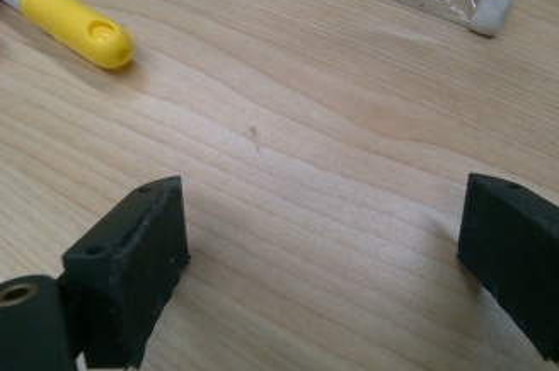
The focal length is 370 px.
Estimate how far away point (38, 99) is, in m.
0.129
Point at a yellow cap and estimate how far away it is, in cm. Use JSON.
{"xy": [65, 19], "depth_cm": 12.7}
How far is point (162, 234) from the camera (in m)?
0.074
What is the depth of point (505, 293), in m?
0.074
